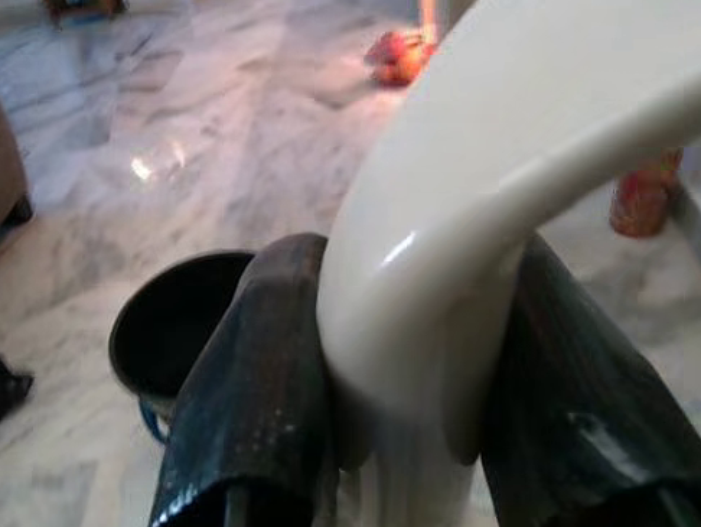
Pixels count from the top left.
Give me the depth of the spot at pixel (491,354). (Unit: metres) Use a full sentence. Looking through the camera, the spot at pixel (491,354) is about 0.066 metres away.
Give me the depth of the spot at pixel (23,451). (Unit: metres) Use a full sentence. Looking through the camera, the spot at pixel (23,451) is about 0.980 metres away.
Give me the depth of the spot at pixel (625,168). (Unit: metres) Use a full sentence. Looking through the camera, the spot at pixel (625,168) is about 0.078 metres away.
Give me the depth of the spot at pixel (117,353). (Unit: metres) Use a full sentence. Looking through the camera, the spot at pixel (117,353) is about 0.782 metres away.
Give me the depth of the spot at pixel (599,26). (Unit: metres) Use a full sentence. Looking through the camera, the spot at pixel (599,26) is about 0.074 metres away.
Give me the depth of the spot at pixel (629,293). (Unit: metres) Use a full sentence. Looking through the camera, the spot at pixel (629,293) is about 1.055 metres away.
